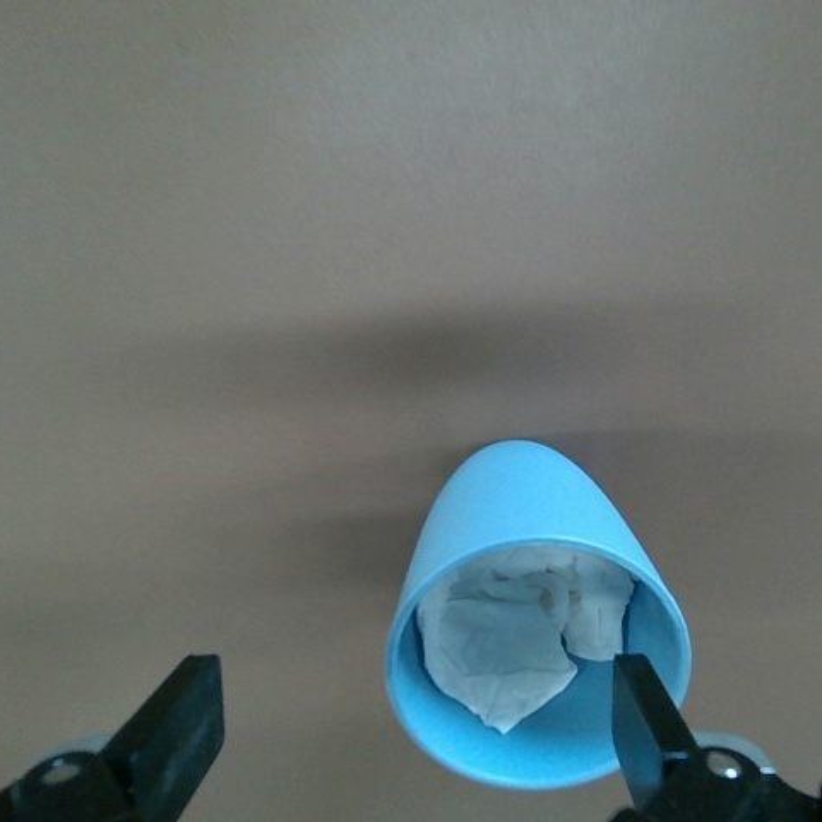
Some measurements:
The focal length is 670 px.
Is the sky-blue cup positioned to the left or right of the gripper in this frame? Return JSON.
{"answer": "right"}
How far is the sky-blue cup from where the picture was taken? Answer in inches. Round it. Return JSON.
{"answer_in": 8}
